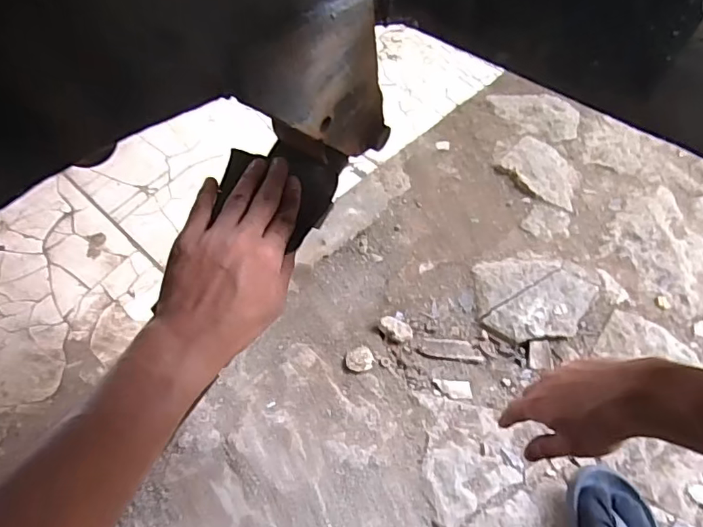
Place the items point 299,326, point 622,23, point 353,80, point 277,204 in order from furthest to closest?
point 299,326 > point 277,204 > point 353,80 > point 622,23

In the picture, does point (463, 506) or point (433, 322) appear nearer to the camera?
point (463, 506)

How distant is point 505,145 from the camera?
3.199 ft

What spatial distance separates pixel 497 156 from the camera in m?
0.961

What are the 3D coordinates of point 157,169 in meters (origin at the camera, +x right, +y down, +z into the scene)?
(-0.348, -0.169, 0.921)

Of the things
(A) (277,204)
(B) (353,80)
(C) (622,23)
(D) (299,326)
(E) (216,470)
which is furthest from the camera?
(D) (299,326)

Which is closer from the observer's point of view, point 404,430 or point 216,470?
point 216,470

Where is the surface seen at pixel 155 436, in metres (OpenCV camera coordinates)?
(-0.105, 0.093, 0.276)

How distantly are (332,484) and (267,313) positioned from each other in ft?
1.181

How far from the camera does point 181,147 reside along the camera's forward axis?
0.956 meters

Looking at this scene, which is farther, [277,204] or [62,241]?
[62,241]

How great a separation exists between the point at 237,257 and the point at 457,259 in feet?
1.854

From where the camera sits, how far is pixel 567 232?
900mm

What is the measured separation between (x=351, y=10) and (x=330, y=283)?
0.545 metres

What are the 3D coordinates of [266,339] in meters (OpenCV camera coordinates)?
(-0.123, 0.110, 0.748)

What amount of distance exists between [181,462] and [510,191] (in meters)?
0.683

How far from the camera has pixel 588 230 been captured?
0.902m

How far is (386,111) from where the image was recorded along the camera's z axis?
105.1 centimetres

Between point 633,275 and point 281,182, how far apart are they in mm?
678

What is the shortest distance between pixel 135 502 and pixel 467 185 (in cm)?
70.3

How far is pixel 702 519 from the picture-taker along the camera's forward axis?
0.658m

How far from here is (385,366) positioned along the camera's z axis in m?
0.741

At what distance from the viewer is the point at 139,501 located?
600 mm
